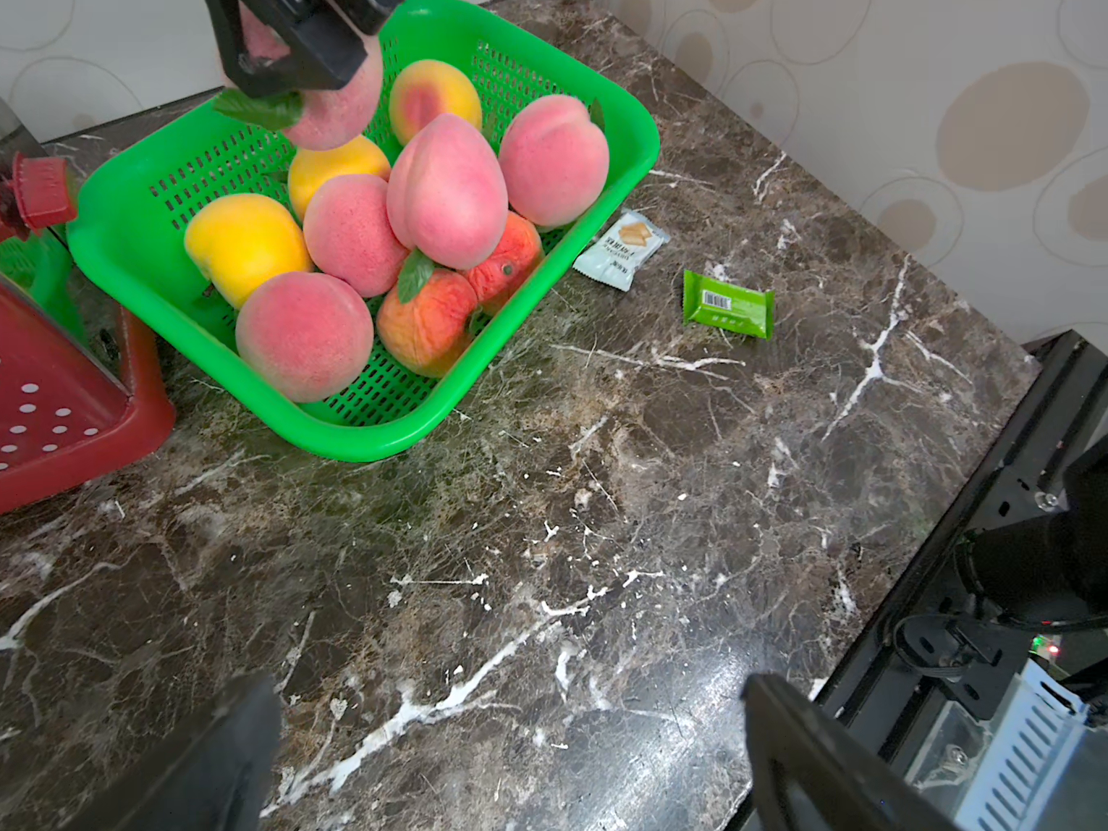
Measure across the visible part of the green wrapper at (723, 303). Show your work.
Real span ≈ 8.1 cm
Opposite edges: (683, 294), (773, 315)
Span in the image = √((773 − 683)² + (315 − 294)²) = 92 px
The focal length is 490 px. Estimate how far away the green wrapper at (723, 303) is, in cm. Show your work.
Distance from the camera = focal length × real span ÷ span in the image = 490 × 8.1 ÷ 92 = 43.1 cm
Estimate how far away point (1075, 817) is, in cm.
31.0
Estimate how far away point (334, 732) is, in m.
0.280
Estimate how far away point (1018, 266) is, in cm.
51.2
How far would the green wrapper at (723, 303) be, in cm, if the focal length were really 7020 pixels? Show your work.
Distance from the camera = focal length × real span ÷ span in the image = 7020 × 8.1 ÷ 92 = 618.1 cm
